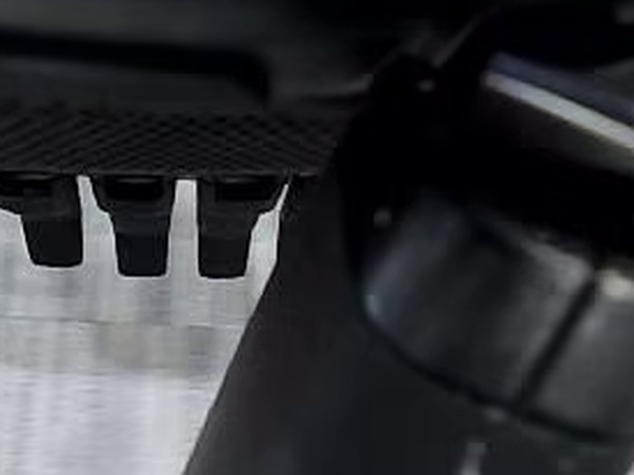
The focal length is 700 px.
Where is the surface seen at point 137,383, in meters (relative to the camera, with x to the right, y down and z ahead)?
(-0.159, 0.132, 0.606)

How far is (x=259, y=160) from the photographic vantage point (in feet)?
0.276

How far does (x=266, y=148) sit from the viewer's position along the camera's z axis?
8.1cm

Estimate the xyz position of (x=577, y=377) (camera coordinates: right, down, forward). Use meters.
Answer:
(0.017, 0.010, 0.050)

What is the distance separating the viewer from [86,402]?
0.593 m

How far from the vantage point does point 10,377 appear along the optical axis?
596 millimetres

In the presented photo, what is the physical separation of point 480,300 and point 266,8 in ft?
0.090

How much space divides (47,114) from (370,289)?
0.131 ft

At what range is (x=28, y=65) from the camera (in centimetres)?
6.1

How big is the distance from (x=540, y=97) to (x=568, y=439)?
2.6 centimetres

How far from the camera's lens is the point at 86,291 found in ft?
2.105

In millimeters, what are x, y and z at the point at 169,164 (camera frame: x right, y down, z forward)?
(-18, -9, 85)

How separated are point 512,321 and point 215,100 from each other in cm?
3.4

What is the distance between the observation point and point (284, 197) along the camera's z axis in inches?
4.96

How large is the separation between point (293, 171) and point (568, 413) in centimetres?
4.8

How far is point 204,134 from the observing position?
0.078 metres

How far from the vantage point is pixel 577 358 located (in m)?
0.050
